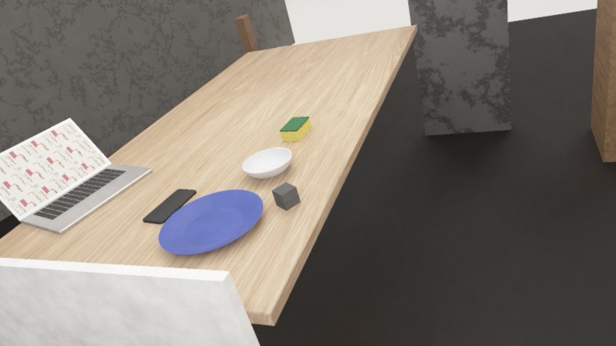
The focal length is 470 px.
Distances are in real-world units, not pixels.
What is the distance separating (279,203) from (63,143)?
855 millimetres

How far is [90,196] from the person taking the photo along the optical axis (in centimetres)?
135.5

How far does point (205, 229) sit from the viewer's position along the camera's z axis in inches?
41.85

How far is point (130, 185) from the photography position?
137.2 cm

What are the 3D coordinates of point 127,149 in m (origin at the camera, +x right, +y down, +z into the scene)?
(-0.654, -0.087, 1.676)

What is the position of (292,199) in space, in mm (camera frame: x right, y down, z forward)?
(-35, 59, 1058)

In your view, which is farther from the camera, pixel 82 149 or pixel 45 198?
pixel 82 149

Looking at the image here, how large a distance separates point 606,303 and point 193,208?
1.516 meters

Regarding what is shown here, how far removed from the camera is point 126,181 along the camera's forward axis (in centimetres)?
138.7

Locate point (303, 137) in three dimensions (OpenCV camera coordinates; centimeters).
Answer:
(-1.5, -10.7, 138.7)

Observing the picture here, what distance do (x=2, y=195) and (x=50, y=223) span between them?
20.5cm

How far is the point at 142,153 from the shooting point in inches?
62.98

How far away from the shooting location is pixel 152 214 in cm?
117.6

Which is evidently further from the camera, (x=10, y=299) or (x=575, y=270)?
(x=575, y=270)

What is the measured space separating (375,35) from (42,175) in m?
1.547

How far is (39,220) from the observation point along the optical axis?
129.5 cm

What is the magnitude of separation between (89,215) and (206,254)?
488 millimetres

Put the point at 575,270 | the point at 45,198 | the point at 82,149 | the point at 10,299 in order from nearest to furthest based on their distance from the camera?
the point at 10,299 < the point at 45,198 < the point at 82,149 < the point at 575,270

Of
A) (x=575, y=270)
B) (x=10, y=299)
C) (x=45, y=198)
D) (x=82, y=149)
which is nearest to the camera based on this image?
(x=10, y=299)

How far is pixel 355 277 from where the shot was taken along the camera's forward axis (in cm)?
211.8

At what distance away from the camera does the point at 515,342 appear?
5.392 feet

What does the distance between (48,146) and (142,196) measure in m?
0.420

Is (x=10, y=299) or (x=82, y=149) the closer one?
(x=10, y=299)
